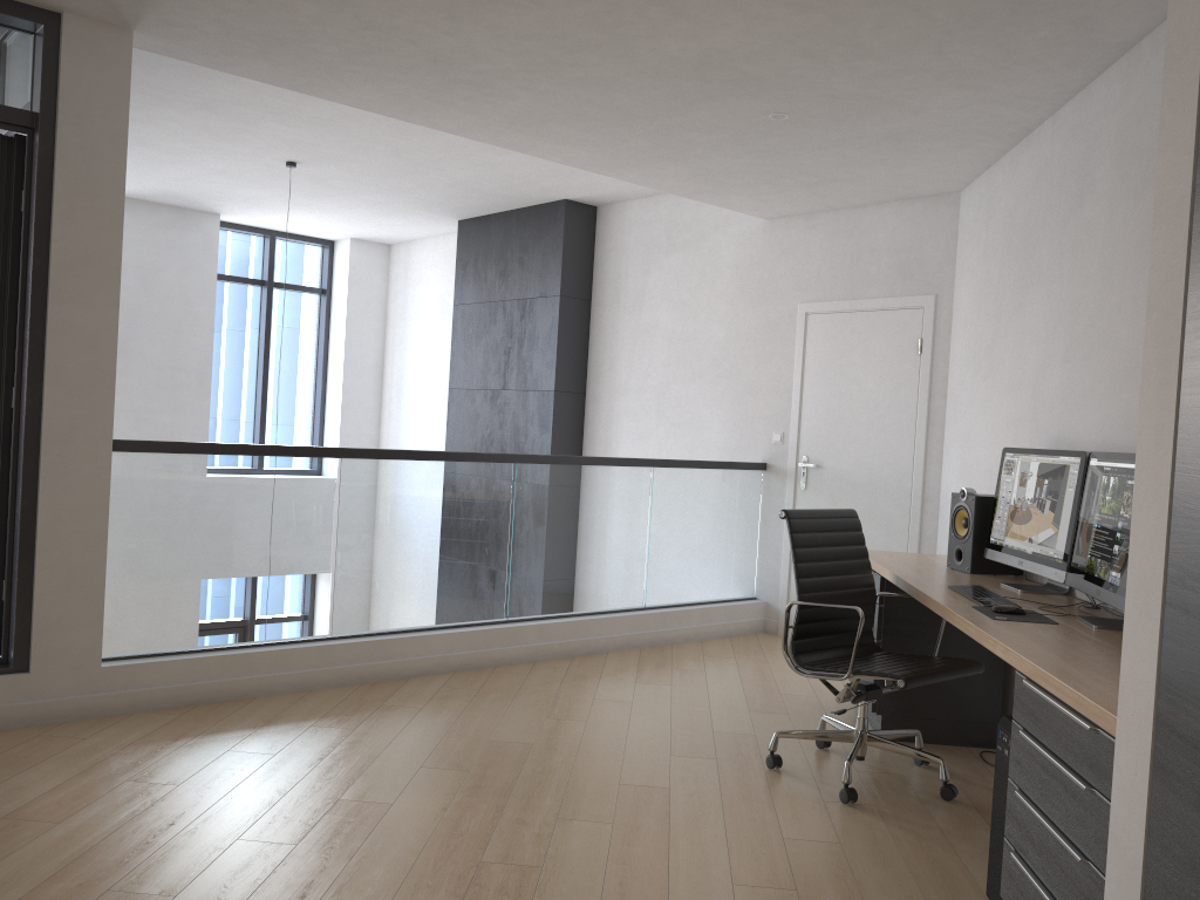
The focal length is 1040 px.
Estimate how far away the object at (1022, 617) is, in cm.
329.8
